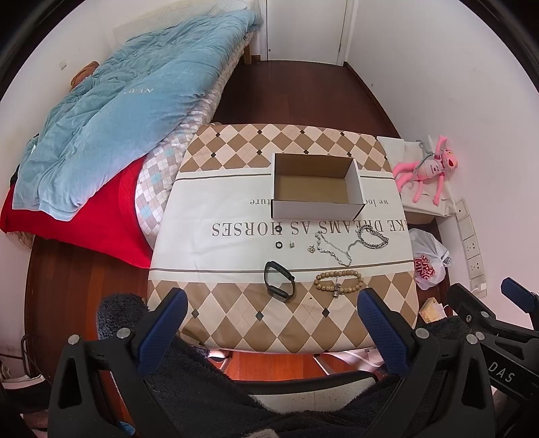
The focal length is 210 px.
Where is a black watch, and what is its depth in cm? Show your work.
Location: (276, 292)
Edges: (269, 294), (287, 269)
Size in pixels = √((287 - 269)² + (294 - 269)²) = 31 px
Physical size ≈ 5.5 cm
Depth = focal length × physical size / size in pixels = 210 × 5.5 / 31 = 37.3 cm
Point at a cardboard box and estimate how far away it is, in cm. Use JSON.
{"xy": [317, 187], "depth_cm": 46.0}
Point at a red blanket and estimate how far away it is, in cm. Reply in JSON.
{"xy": [105, 225], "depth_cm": 45.6}
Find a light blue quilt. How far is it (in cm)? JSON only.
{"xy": [137, 96], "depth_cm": 38.8}
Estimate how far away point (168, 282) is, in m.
0.369
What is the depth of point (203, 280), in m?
0.374
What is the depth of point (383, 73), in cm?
107.8
